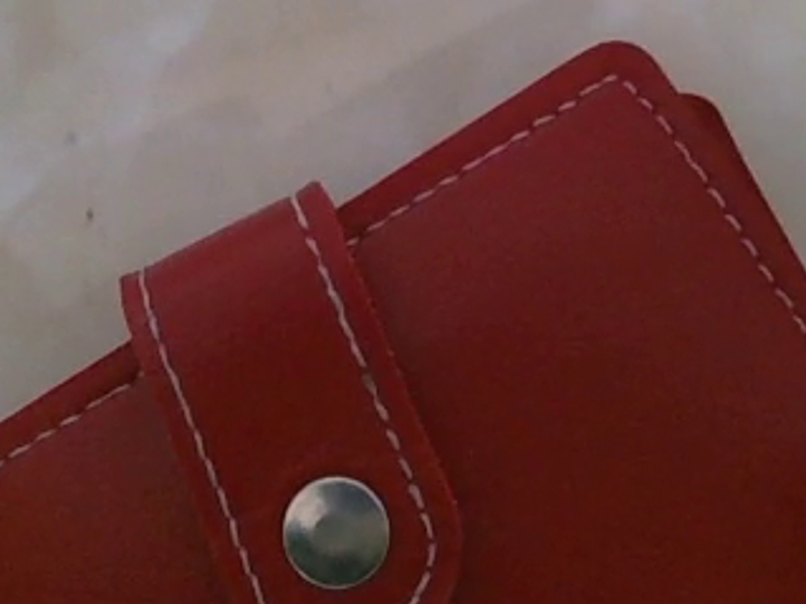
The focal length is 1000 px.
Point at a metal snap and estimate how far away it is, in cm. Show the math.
Location: (337, 531)
Opposite edges: (337, 476), (337, 590)
Apparent size = 590 - 476 = 114 px
True size ≈ 1.0 cm
Distance from the camera = focal length * true size / apparent size = 1000 * 1.0 / 114 = 8.8 cm
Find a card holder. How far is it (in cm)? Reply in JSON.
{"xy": [589, 385], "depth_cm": 9.7}
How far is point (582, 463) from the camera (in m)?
0.10
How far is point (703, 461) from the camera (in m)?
0.10
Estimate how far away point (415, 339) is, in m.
0.10
